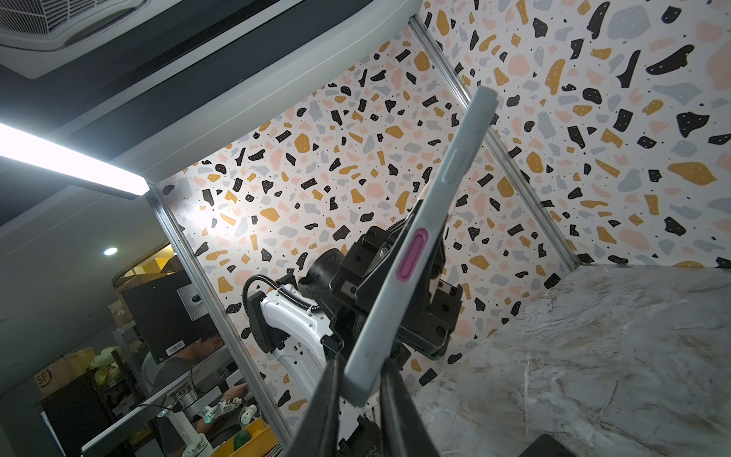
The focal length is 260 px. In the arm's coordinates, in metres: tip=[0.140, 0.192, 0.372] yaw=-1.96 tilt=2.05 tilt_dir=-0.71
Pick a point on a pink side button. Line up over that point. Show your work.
Pink side button: pixel (412, 255)
Where the gripper would land: below the image
Offset right in the image ≈ 0.037 m
Offset up in the image ≈ -0.003 m
Image right, in the arm's axes = (cos(yaw), sin(yaw)) = (cos(-1.96), sin(-1.96)) = (-0.379, -0.925)
Image up, in the arm's axes = (-sin(yaw), cos(yaw)) = (0.925, -0.379)
Move = offset right × image right + offset up × image up = 0.037 × (-0.379, -0.925) + (-0.003) × (0.925, -0.379) = (-0.017, -0.033) m
Goal = tip + move = (0.140, 0.192) + (-0.017, -0.033) = (0.123, 0.159) m
Distance to move = √((-0.017)² + (-0.033)²) = 0.037 m
Lined up to begin with (within 0.02 m)? 0.037 ≥ 0.02, so no
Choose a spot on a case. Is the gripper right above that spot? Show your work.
Case: pixel (427, 221)
Where the gripper would land: below the image
Offset right in the image ≈ 0.050 m
Offset up in the image ≈ 0.000 m
Image right, in the arm's axes = (cos(yaw), sin(yaw)) = (cos(-1.96), sin(-1.96)) = (-0.379, -0.925)
Image up, in the arm's axes = (-sin(yaw), cos(yaw)) = (0.925, -0.379)
Move = offset right × image right + offset up × image up = 0.050 × (-0.379, -0.925) + 0.000 × (0.925, -0.379) = (-0.019, -0.046) m
Goal = tip + move = (0.140, 0.192) + (-0.019, -0.046) = (0.121, 0.146) m
Distance to move = √((-0.019)² + (-0.046)²) = 0.050 m
Lined up (within 0.02 m)? 0.050 ≥ 0.02, so no
